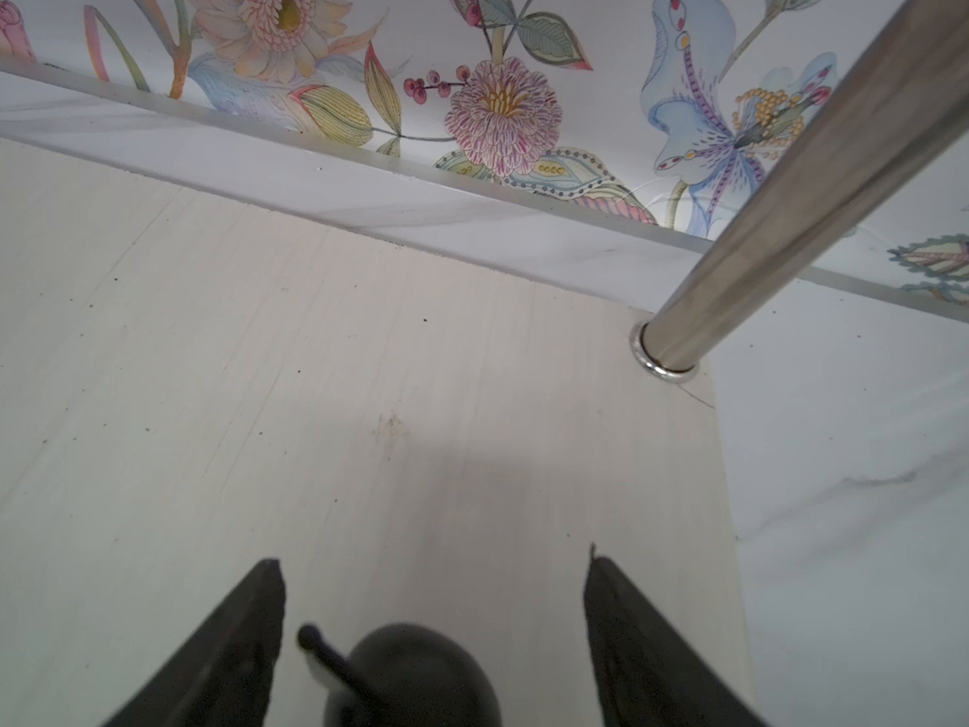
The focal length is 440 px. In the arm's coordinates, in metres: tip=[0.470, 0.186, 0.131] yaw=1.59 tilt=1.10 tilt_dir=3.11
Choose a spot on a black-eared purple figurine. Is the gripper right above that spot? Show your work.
Black-eared purple figurine: pixel (417, 681)
Spot straight below the gripper: (408, 609)
Offset right in the image ~ -0.001 m
Offset up in the image ~ -0.016 m
Image right, in the arm's axes = (cos(yaw), sin(yaw)) = (cos(1.59), sin(1.59)) = (-0.019, 1.000)
Image up, in the arm's axes = (-sin(yaw), cos(yaw)) = (-1.000, -0.019)
Move = offset right * image right + offset up * image up = -0.001 * (-0.019, 1.000) + (-0.016) * (-1.000, -0.019) = (0.016, -0.001) m
Goal = tip + move = (0.470, 0.186) + (0.016, -0.001) = (0.486, 0.185) m
Length of the move = sqrt(0.016**2 + (-0.001)**2) = 0.016 m
Lined up (within 0.02 m)? 0.016 < 0.02, so yes
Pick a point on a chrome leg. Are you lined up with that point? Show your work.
Chrome leg: pixel (774, 230)
Spot straight below the gripper: (408, 609)
Offset right in the image ~ 0.111 m
Offset up in the image ~ 0.092 m
Image right, in the arm's axes = (cos(yaw), sin(yaw)) = (cos(1.59), sin(1.59)) = (-0.019, 1.000)
Image up, in the arm's axes = (-sin(yaw), cos(yaw)) = (-1.000, -0.019)
Move = offset right * image right + offset up * image up = 0.111 * (-0.019, 1.000) + 0.092 * (-1.000, -0.019) = (-0.094, 0.109) m
Goal = tip + move = (0.470, 0.186) + (-0.094, 0.109) = (0.376, 0.295) m
Length of the move = sqrt((-0.094)**2 + 0.109**2) = 0.144 m
Lined up (within 0.02 m)? 0.144 >= 0.02, so no
